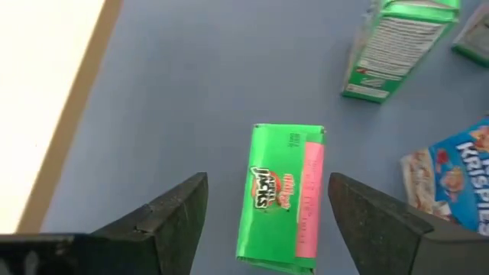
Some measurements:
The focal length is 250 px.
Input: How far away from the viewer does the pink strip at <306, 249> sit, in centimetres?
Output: Somewhere near 11.5 centimetres.
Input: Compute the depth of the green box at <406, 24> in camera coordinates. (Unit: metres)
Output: Approximately 0.143 metres.
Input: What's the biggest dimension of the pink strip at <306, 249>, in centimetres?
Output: It's about 5.4 centimetres long.
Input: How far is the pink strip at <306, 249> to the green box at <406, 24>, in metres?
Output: Somewhere around 0.138 metres.
